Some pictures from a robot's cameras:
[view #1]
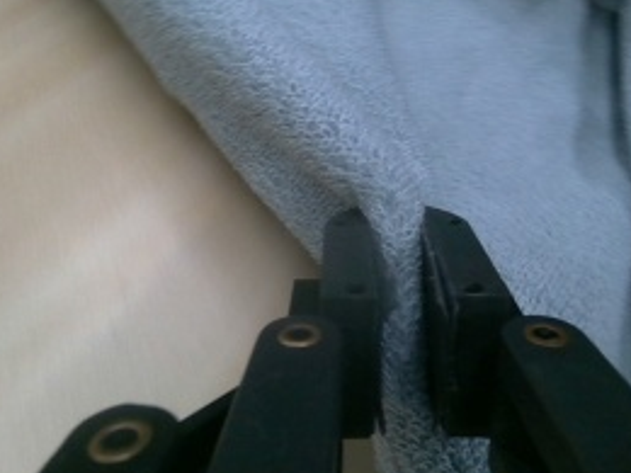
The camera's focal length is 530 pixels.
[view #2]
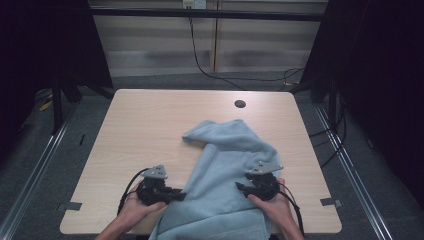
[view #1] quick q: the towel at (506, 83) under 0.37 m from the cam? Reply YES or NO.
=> YES
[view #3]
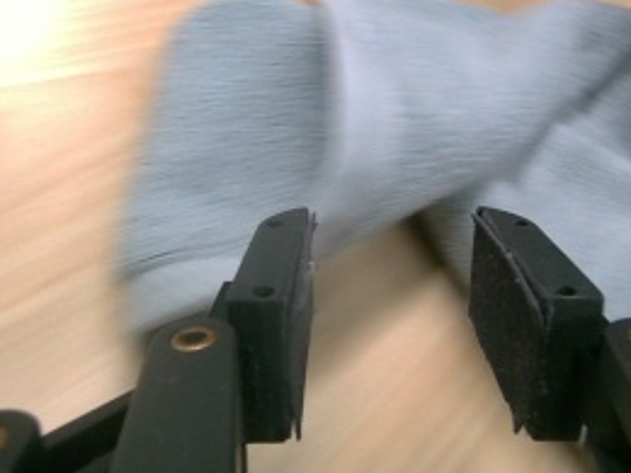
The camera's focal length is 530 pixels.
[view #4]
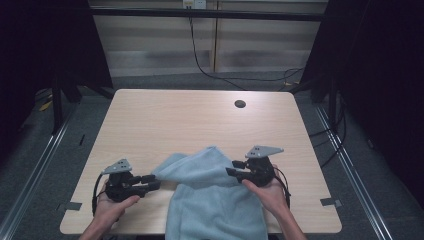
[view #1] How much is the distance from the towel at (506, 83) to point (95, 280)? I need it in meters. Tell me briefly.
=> Approximately 0.147 m.
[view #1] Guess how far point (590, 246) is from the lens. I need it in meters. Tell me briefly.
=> About 0.154 m.
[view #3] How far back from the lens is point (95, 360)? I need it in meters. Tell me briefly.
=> 0.142 m or so.
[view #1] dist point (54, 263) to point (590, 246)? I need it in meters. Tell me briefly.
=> I get 0.146 m.
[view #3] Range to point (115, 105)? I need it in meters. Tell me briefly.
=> The depth is 0.191 m.
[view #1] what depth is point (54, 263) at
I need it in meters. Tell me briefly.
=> I'd estimate 0.126 m.
